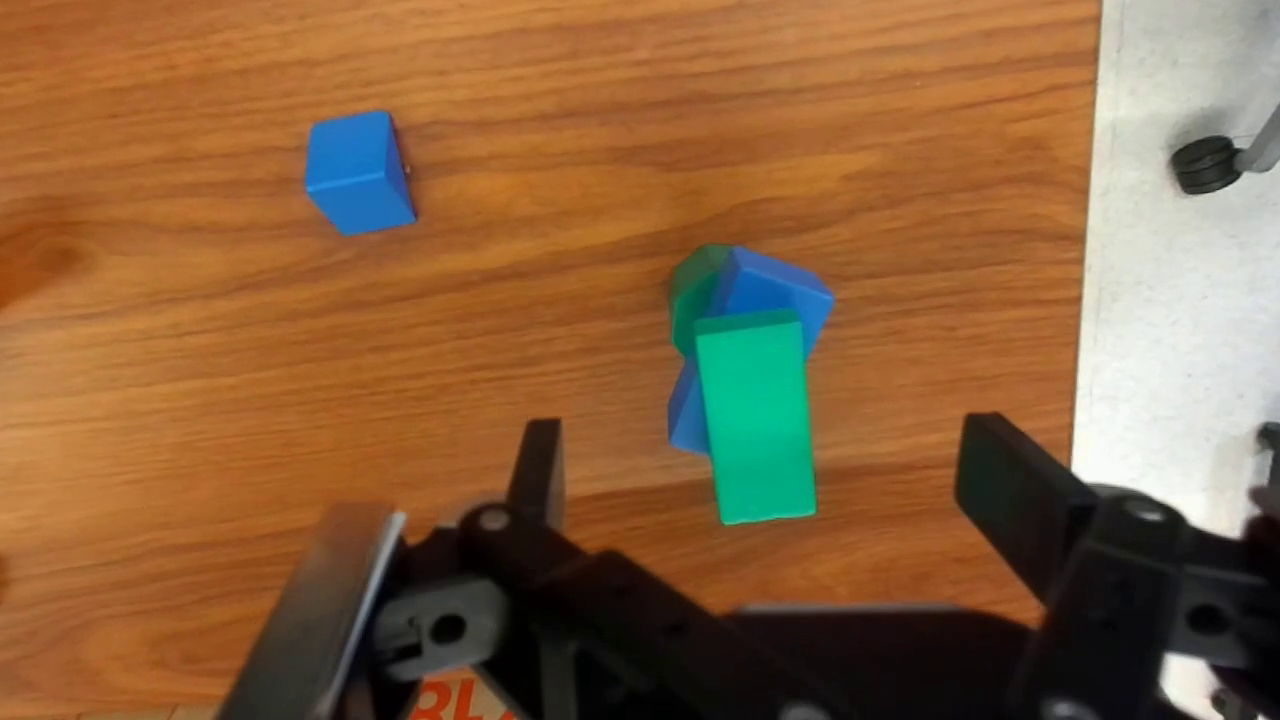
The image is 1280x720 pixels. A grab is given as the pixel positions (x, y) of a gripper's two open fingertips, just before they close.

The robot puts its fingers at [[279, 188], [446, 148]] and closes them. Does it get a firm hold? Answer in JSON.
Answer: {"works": true}

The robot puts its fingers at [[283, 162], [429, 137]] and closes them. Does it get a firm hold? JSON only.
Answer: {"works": true}

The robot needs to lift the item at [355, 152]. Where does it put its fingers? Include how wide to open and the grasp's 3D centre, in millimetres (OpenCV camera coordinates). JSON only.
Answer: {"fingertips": [[295, 187], [432, 165]], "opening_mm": 51, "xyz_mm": [-100, -68, 266]}

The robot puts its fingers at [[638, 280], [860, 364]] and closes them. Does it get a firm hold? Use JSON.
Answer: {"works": true}

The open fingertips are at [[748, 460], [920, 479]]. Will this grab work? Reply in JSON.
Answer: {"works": false, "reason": "finger_hits_object"}

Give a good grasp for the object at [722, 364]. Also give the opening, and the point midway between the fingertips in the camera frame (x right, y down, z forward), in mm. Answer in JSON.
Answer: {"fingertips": [[655, 364], [834, 381]], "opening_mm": 58, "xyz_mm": [33, 3, 235]}

